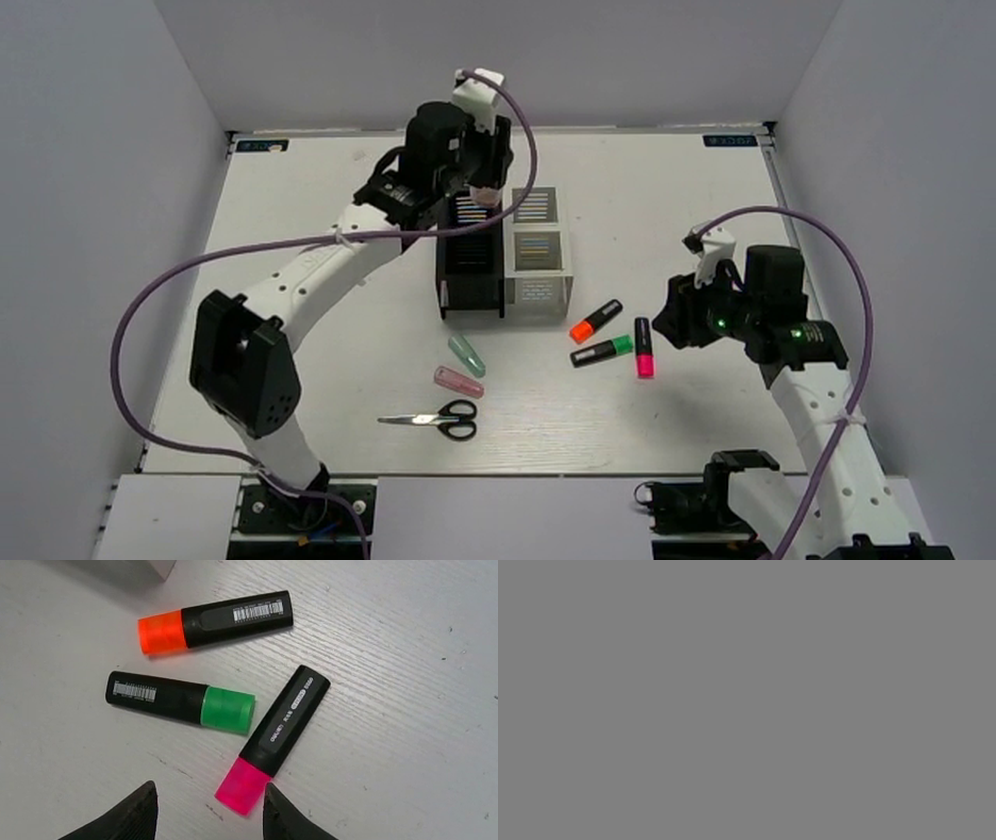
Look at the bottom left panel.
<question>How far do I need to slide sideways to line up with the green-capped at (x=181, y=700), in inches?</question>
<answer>left 1 inch</answer>
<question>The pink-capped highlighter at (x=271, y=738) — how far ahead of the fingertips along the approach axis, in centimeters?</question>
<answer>9 centimeters</answer>
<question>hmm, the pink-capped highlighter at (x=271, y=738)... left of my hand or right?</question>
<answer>right</answer>
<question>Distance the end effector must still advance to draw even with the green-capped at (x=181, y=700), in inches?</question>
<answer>5 inches</answer>
